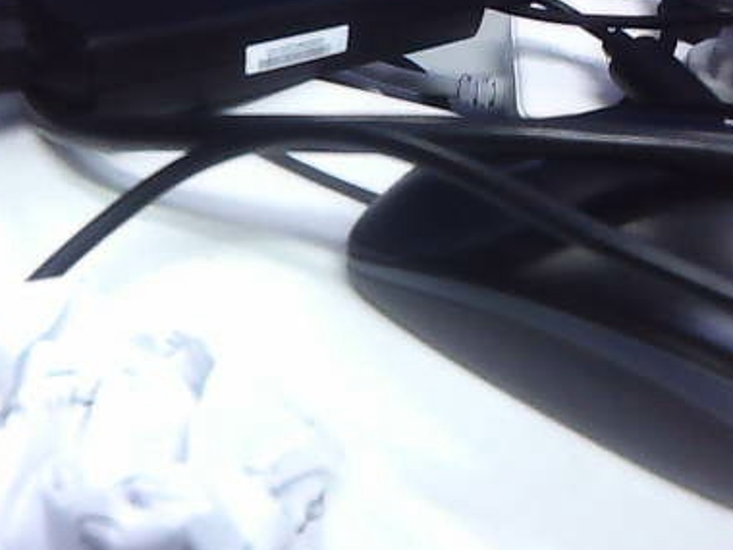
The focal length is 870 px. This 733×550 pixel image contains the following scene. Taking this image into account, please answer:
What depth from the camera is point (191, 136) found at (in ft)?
0.482

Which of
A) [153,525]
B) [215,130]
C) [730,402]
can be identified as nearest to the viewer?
[153,525]

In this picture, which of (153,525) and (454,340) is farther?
(454,340)

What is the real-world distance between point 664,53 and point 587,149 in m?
0.138

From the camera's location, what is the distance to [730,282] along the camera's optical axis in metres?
0.115

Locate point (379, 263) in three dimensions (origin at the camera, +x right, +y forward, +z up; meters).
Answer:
(0.002, 0.155, 0.002)

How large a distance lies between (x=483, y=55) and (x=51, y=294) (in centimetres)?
23.1

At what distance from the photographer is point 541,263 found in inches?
5.17

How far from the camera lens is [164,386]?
10.3 centimetres

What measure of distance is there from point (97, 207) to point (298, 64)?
62mm

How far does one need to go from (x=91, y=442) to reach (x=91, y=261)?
0.283 ft

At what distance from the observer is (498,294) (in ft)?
0.447

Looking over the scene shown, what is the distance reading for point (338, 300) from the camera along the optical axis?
0.168m

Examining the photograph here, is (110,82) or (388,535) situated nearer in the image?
(388,535)

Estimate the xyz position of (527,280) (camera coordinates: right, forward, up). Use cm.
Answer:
(2.4, 13.2, -0.1)

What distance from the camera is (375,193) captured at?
187 mm

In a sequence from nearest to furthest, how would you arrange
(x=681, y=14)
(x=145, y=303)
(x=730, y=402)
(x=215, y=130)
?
(x=730, y=402) < (x=215, y=130) < (x=145, y=303) < (x=681, y=14)

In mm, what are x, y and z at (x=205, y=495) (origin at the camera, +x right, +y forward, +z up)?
(-17, 93, -23)

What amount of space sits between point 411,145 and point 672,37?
0.171m

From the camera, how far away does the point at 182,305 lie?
0.545ft

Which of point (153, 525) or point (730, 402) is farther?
point (730, 402)

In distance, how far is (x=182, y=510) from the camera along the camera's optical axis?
90 mm

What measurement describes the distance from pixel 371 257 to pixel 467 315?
2.2cm
